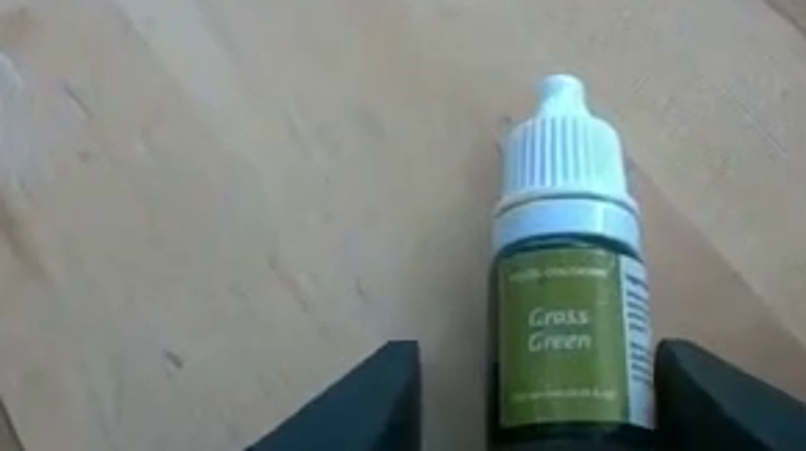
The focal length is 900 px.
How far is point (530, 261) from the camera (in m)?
0.10
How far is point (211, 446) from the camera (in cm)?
10.8
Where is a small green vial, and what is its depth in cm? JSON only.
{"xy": [571, 366], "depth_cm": 9.5}
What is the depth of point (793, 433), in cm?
7.9
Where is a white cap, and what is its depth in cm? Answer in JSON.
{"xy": [566, 153], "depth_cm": 10.9}
